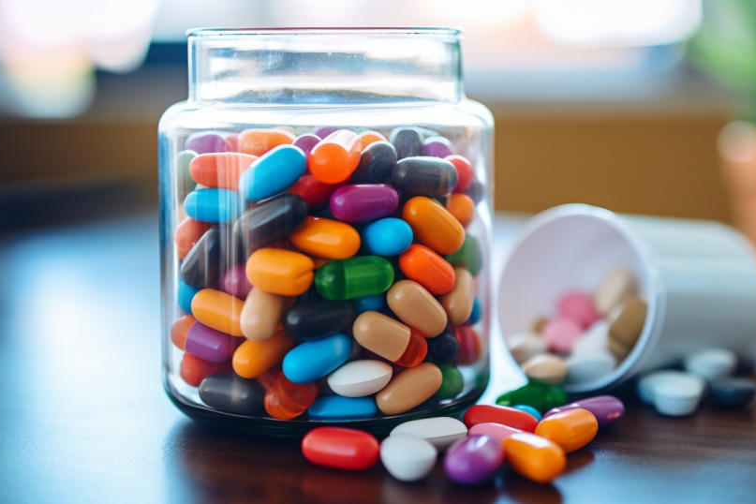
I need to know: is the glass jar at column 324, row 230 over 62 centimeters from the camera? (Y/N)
N

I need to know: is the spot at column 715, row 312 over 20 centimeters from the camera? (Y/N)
Y

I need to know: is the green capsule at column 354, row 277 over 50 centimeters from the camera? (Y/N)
N

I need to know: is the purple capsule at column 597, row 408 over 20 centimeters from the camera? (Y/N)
Y

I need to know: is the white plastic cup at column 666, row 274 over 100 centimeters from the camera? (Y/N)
N

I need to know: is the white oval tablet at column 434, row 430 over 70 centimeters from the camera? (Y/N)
N

